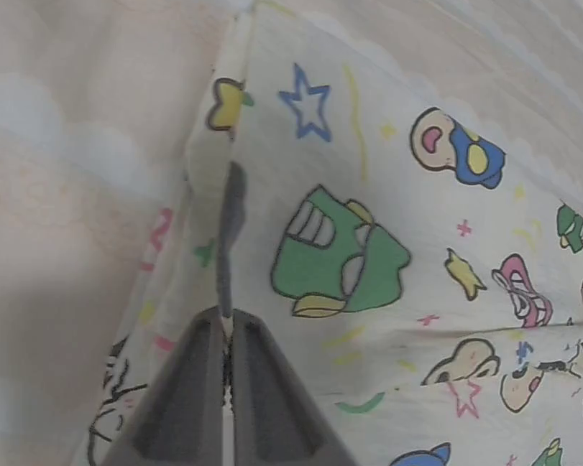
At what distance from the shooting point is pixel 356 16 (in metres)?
0.145

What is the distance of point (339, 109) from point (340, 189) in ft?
0.094

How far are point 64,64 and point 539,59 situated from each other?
294mm

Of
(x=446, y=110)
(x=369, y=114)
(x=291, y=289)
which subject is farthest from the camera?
(x=446, y=110)

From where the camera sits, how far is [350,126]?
0.128 m

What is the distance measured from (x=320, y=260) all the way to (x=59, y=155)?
3.26 inches

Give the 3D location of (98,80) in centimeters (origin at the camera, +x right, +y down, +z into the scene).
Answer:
(-5.8, -4.4, 9.6)

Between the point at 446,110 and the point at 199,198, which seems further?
the point at 446,110

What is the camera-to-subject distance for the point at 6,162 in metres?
0.084

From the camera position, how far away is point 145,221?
10.4 centimetres

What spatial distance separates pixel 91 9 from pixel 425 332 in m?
0.161

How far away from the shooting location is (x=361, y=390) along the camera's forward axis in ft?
0.411

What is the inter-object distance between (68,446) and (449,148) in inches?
6.71

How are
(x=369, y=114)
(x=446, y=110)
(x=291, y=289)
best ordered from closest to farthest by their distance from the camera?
(x=291, y=289), (x=369, y=114), (x=446, y=110)

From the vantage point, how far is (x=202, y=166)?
0.107 m

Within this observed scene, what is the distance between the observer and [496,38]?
200 mm

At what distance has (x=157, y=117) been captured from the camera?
0.345ft

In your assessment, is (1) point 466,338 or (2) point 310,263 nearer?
(2) point 310,263

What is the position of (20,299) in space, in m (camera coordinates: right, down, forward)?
(-0.071, 0.022, 0.087)

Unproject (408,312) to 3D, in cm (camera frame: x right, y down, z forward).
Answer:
(4.0, 2.8, 13.2)

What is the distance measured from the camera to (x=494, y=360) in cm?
15.3

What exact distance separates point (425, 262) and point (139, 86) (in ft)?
0.382
